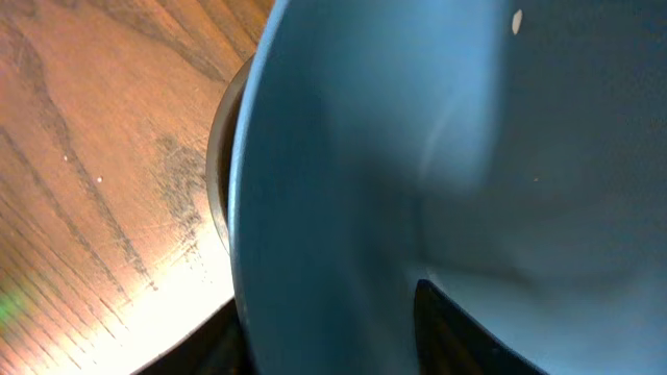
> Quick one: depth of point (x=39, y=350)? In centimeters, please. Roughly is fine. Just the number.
14
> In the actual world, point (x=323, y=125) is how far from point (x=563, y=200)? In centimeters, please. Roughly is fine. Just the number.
8
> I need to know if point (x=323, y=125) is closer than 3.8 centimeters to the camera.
No
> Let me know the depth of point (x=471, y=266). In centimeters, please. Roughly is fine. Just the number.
11
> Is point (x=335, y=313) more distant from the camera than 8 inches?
No
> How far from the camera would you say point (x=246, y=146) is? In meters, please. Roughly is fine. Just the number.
0.07
